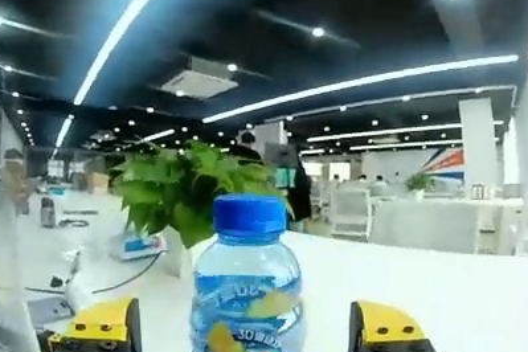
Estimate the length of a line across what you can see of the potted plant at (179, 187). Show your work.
True span ≈ 26.8 cm
Edge pixels: (127, 215), (240, 156)
Span in the image = sqrt((240 - 127)^2 + (215 - 156)^2) = 127 px
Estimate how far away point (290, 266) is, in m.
0.140
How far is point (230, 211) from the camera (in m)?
0.138
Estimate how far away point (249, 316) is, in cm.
12.3
